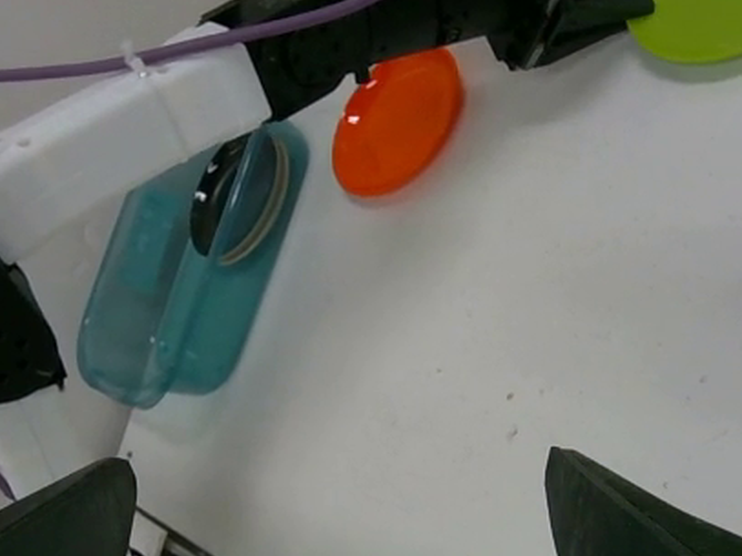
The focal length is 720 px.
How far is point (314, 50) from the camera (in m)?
0.416
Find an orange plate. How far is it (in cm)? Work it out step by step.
Location: (400, 119)
Opposite edges: (341, 185), (453, 58)
Apparent size = sqrt((453 - 341)**2 + (185 - 58)**2) = 169 px
Real size ~ 14.8 cm
Distance from the camera = focal length * real size / apparent size = 720 * 14.8 / 169 = 63.1 cm
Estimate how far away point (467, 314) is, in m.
0.541
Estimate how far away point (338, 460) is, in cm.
59.6
